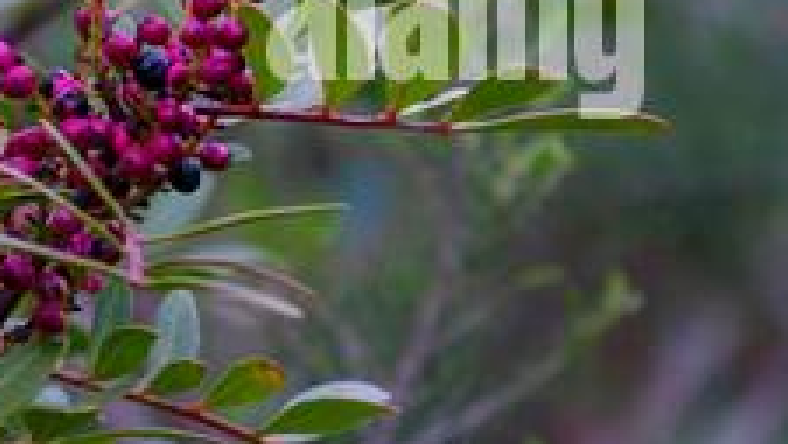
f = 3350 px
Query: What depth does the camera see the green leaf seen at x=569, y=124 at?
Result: 0.472 m
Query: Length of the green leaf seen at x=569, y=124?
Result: 0.030 m
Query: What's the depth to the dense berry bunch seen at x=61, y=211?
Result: 0.470 m
